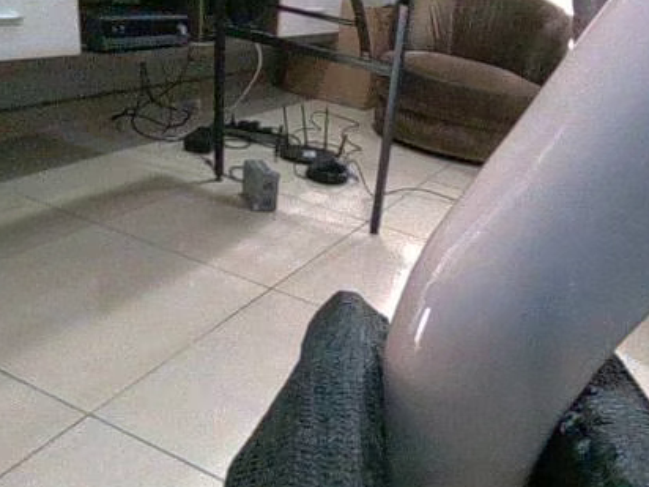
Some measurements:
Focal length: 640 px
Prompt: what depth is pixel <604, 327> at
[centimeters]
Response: 6.2

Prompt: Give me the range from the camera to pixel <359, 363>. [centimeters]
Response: 7.6

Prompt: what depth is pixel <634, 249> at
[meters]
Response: 0.059

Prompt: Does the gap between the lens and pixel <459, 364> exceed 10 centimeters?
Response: No

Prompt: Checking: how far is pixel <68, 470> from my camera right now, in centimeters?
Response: 88.3

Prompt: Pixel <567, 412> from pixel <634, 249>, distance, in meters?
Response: 0.018

